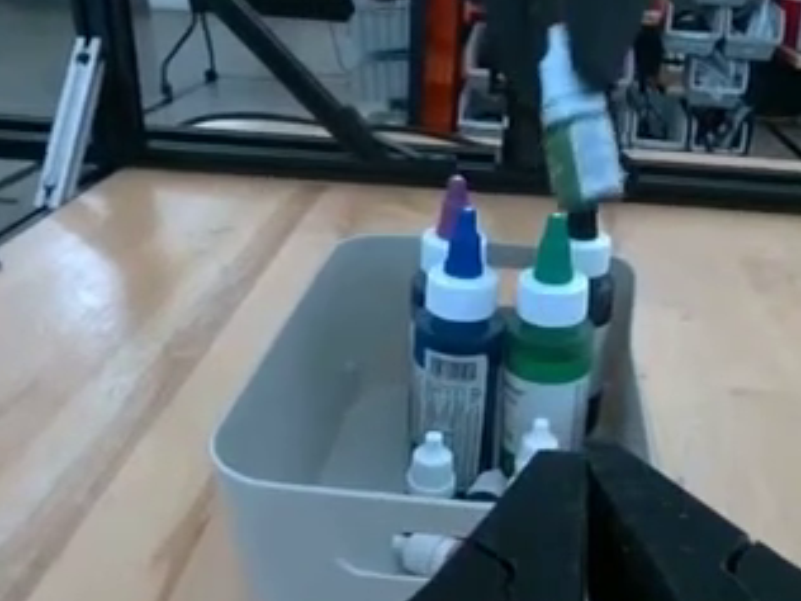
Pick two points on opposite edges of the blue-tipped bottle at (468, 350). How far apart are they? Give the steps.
Actual size: about 3.4 cm
Edge pixels: (413, 349), (502, 352)
Size in pixels = sqrt((502 - 413)^2 + (352 - 349)^2) = 89 px
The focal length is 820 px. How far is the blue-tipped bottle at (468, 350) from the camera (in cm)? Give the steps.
Depth = focal length * actual size / size in pixels = 820 * 3.4 / 89 = 31.3 cm
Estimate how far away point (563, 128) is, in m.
0.213
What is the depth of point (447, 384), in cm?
31.9
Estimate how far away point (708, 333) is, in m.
0.500
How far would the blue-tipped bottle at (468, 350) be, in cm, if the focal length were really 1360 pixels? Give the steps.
Depth = focal length * actual size / size in pixels = 1360 * 3.4 / 89 = 52.0 cm
